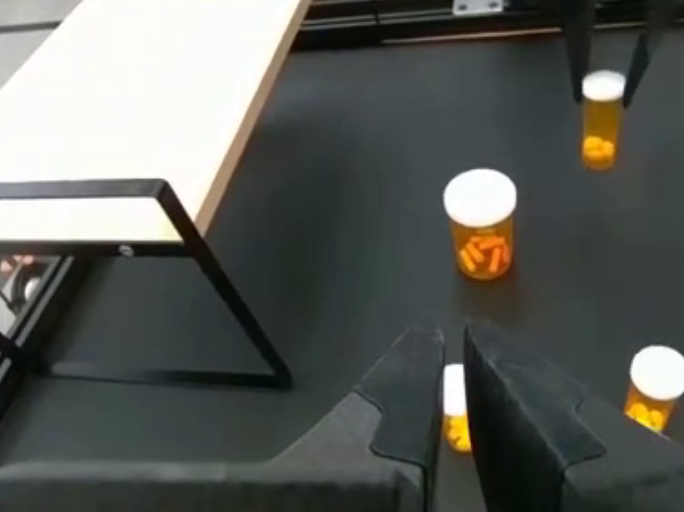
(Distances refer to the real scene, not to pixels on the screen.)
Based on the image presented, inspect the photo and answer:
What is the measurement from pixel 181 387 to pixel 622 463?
1.273ft

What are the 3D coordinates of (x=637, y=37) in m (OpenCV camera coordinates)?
(0.283, -0.210, 0.538)

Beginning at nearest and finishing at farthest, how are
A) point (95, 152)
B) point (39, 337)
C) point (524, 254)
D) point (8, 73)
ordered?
point (95, 152) < point (524, 254) < point (39, 337) < point (8, 73)

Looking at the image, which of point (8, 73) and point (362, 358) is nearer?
point (362, 358)

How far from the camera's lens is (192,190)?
1.004 feet

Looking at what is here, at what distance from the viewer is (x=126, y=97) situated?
378 mm

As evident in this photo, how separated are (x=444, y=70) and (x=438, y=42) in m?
0.051

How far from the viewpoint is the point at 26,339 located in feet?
1.458

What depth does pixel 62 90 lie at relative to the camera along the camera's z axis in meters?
0.402

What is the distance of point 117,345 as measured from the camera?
450 mm

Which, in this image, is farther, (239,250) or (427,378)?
(239,250)

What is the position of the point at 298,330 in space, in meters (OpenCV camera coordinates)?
(-0.030, 0.052, 0.420)

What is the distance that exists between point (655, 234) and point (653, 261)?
25 millimetres

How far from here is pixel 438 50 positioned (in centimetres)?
59.7

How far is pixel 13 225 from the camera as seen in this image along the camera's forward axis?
0.318 m

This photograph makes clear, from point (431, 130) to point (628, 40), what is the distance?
21.4 cm

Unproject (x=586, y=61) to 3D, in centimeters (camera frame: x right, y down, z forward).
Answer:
(15.6, -12.5, 36.3)

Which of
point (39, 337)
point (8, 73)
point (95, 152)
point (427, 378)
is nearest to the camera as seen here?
point (427, 378)

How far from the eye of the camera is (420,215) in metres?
0.461

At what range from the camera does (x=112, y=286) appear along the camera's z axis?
1.604 feet

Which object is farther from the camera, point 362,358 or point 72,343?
point 72,343

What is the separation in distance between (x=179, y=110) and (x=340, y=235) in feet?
0.529

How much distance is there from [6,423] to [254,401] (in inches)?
7.05
